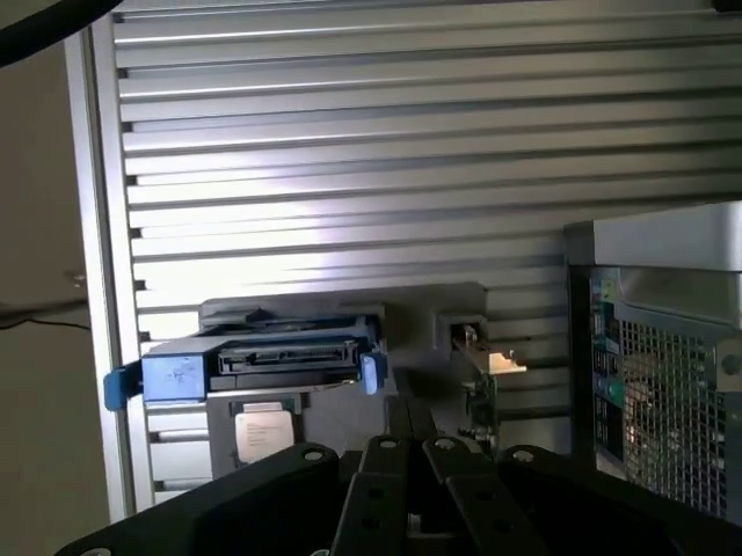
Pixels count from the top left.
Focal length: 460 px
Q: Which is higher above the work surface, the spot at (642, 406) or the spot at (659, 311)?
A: the spot at (659, 311)
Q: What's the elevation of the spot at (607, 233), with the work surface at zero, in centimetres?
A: approximately 7.2 cm
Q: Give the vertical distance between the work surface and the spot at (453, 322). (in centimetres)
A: approximately 4.4 cm
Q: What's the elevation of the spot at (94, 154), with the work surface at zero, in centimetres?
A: approximately 0.0 cm
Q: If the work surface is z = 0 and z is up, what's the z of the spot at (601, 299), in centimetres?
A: approximately 3.4 cm
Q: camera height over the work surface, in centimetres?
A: approximately 35.1 cm
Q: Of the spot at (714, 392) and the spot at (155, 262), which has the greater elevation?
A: the spot at (714, 392)
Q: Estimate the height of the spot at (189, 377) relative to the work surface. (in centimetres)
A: approximately 16.2 cm
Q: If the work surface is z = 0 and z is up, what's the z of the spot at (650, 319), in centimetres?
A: approximately 9.1 cm
